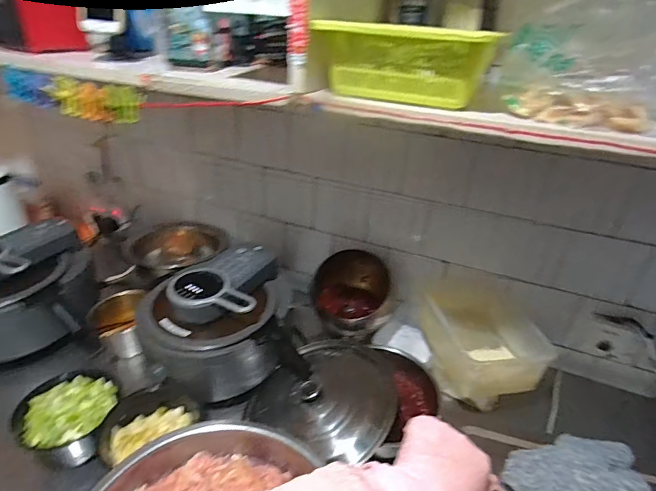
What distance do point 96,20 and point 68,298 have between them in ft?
1.901

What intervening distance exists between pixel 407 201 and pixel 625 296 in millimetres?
547

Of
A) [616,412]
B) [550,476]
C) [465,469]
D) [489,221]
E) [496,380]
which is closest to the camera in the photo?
[465,469]

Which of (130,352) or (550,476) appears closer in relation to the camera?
(550,476)

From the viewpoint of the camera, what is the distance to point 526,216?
89.6 cm

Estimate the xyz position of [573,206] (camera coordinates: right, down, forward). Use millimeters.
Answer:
(563, -89, 919)

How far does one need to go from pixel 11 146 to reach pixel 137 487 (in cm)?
158.2

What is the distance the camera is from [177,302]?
0.807m

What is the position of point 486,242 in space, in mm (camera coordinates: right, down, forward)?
(379, -7, 962)

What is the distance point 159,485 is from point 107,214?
1001 millimetres

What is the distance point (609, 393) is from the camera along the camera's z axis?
103.2cm

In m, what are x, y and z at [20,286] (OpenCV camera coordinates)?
(-0.685, 0.092, 0.909)

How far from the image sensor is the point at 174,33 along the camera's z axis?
672 mm

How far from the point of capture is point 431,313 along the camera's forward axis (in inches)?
35.74

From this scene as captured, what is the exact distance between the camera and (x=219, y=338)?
815 millimetres

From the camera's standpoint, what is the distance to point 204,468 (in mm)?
664

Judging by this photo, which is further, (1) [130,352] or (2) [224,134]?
(2) [224,134]

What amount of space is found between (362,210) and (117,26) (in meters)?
0.656

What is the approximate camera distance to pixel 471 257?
3.275 feet

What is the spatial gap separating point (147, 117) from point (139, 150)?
0.415 feet

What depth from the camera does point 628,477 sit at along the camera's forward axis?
16.12 inches

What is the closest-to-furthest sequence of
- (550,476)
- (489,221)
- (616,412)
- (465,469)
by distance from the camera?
(465,469), (550,476), (489,221), (616,412)
